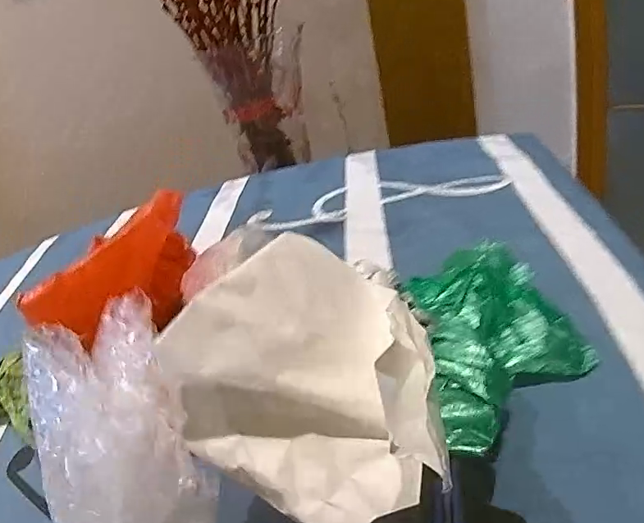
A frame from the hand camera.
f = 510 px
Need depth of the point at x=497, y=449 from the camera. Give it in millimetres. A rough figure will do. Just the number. 172
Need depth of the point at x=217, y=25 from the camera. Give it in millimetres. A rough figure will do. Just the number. 520
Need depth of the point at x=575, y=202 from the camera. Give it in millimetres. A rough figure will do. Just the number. 326
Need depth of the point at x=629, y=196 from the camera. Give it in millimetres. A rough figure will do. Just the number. 1214
